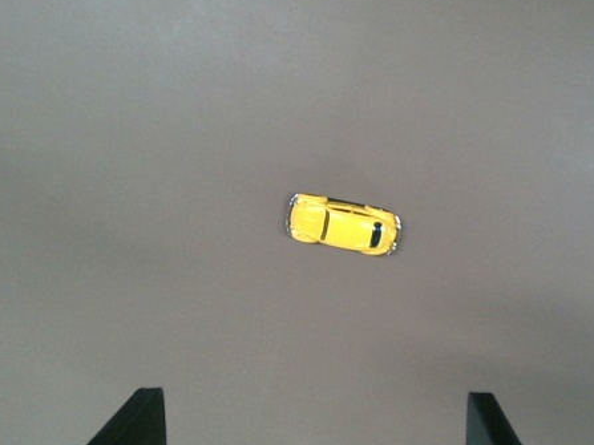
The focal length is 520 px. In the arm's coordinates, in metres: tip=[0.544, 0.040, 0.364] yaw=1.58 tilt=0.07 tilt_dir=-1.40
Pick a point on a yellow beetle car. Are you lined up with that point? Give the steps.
Yellow beetle car: at (367, 230)
Where the gripper would land: (362, 234)
Offset right in the picture ≈ 0.004 m
Offset up in the picture ≈ 0.004 m
Picture right, in the arm's axes = (cos(yaw), sin(yaw)) = (cos(1.58), sin(1.58)) = (-0.009, 1.000)
Picture up, in the arm's axes = (-sin(yaw), cos(yaw)) = (-1.000, -0.009)
Move = offset right × picture right + offset up × picture up = 0.004 × (-0.009, 1.000) + 0.004 × (-1.000, -0.009) = (-0.004, 0.004) m
New position = tip + move = (0.544, 0.040) + (-0.004, 0.004) = (0.540, 0.044) m
Distance to move = √((-0.004)² + 0.004²) = 0.006 m
Lined up (within 0.02 m)? 0.006 < 0.02, so yes
